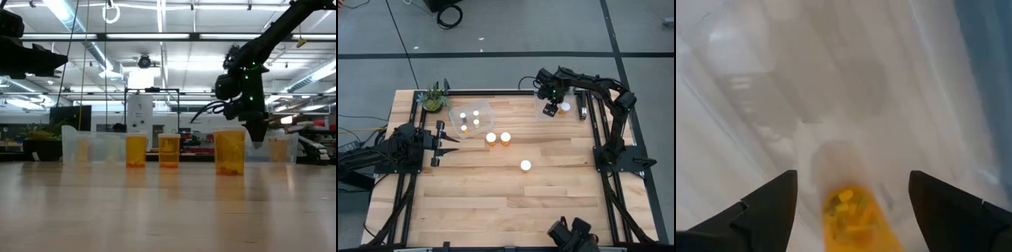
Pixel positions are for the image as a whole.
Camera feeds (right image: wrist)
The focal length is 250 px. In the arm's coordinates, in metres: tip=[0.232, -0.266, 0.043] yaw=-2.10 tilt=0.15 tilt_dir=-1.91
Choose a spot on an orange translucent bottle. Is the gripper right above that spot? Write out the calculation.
Orange translucent bottle: pixel (853, 215)
Going straight down, the gripper lands at: (840, 143)
Offset right in the image: about 0.004 m
Offset up in the image: about -0.035 m
Image right, in the arm's axes = (cos(yaw), sin(yaw)) = (cos(-2.10), sin(-2.10)) = (-0.505, -0.863)
Image up, in the arm's axes = (-sin(yaw), cos(yaw)) = (0.863, -0.505)
Move = offset right * image right + offset up * image up = 0.004 * (-0.505, -0.863) + (-0.035) * (0.863, -0.505) = (-0.032, 0.014) m
New position = tip + move = (0.232, -0.266) + (-0.032, 0.014) = (0.200, -0.252) m
Length of the move = sqrt((-0.032)^2 + 0.014^2) = 0.035 m
Lined up (within 0.02 m)? 0.035 >= 0.02, so no
